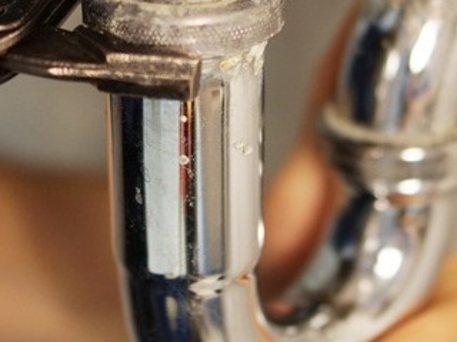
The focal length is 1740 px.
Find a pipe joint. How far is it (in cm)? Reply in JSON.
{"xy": [187, 17], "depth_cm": 41.8}
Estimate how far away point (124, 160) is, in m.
0.449
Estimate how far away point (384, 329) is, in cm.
57.4
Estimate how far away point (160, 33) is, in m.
0.417
